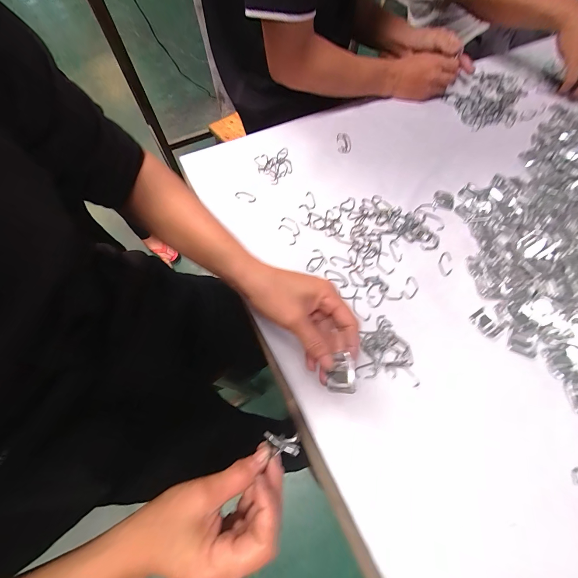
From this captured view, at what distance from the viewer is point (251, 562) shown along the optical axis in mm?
164

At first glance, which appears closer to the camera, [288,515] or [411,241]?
[411,241]

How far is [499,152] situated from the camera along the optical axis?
0.458 metres

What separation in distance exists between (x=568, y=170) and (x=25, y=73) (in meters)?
0.689

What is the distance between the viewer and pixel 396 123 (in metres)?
0.502

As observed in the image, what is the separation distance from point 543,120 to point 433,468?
0.655m

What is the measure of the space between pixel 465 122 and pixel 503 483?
0.596 meters

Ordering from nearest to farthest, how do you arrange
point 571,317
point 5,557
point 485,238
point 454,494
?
point 5,557
point 454,494
point 571,317
point 485,238

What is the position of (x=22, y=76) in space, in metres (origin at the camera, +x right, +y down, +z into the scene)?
(-0.208, -0.165, 0.203)

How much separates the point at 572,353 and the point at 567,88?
0.574 metres

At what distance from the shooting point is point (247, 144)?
47.7 centimetres

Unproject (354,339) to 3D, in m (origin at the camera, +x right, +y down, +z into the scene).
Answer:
(0.058, 0.045, 0.232)

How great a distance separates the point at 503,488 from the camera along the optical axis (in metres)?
0.259

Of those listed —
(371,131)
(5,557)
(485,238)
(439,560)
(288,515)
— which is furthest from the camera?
(288,515)

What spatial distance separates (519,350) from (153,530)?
0.407 metres

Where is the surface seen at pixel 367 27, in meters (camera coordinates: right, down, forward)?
(0.185, -0.616, 0.615)

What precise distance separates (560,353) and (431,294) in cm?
15.3

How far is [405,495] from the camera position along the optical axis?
0.263 meters

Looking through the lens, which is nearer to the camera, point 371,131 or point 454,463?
point 454,463

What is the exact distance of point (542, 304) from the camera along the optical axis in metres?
0.328

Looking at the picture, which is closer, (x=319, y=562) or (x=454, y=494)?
(x=454, y=494)

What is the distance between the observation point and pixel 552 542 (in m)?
0.239

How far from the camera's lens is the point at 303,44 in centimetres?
41.3
